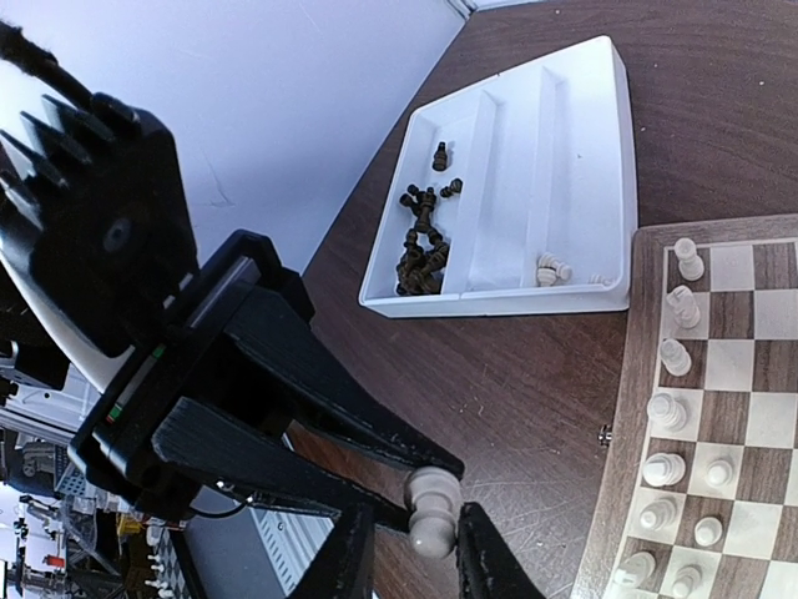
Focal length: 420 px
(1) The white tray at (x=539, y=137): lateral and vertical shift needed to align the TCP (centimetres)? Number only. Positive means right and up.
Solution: (12.4, 7.6)
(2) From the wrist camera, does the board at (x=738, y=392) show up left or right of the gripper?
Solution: right
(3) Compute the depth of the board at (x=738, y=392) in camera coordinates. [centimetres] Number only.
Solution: 18.4
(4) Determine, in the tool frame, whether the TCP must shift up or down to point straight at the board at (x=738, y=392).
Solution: down
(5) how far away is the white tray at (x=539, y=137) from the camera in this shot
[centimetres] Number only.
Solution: 36.7
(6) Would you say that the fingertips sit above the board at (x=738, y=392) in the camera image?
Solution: no
